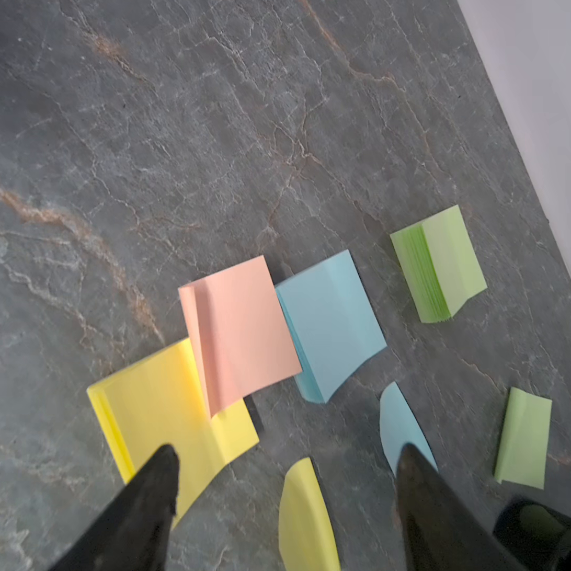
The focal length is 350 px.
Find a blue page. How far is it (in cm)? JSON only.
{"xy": [398, 419], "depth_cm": 27.7}
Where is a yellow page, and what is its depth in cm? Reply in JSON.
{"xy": [306, 517], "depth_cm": 24.1}
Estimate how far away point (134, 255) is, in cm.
22.3
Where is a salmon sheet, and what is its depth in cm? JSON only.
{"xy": [241, 331], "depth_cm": 22.7}
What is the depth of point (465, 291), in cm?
30.9
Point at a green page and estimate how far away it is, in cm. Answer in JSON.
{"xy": [523, 437], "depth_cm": 32.1}
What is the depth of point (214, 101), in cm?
25.7
